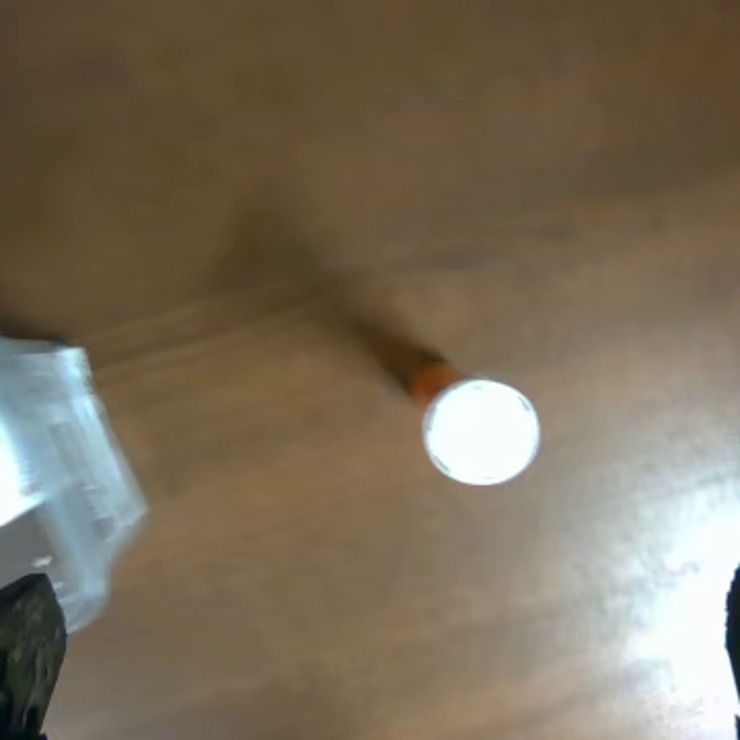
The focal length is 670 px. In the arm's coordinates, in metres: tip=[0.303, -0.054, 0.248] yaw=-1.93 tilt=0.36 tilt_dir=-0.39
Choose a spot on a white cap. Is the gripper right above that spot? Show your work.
White cap: at (482, 418)
Going straight down, the gripper lands at: (364, 400)
Offset right in the image ≈ 0.038 m
Offset up in the image ≈ 0.011 m (measured parallel to the ground, though from here the point appears below the landing spot)
Image right, in the arm's axes = (cos(yaw), sin(yaw)) = (cos(-1.93), sin(-1.93)) = (-0.352, -0.936)
Image up, in the arm's axes = (-sin(yaw), cos(yaw)) = (0.936, -0.352)
Move = offset right · image right + offset up · image up = 0.038 · (-0.352, -0.936) + 0.011 · (0.936, -0.352) = (-0.003, -0.039) m
Goal = tip + move = (0.303, -0.054) + (-0.003, -0.039) = (0.300, -0.093) m
Length of the move = √((-0.003)² + (-0.039)²) = 0.039 m
Lined up (within 0.02 m)? 0.039 ≥ 0.02, so no
